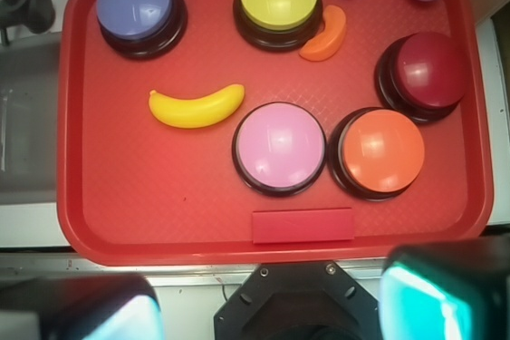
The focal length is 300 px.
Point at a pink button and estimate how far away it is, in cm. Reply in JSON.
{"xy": [279, 147], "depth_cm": 25.0}
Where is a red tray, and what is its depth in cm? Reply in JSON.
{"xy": [137, 208], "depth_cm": 27.7}
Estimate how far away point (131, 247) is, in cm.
27.3
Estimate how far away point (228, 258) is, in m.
0.26
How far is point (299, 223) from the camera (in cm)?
26.8
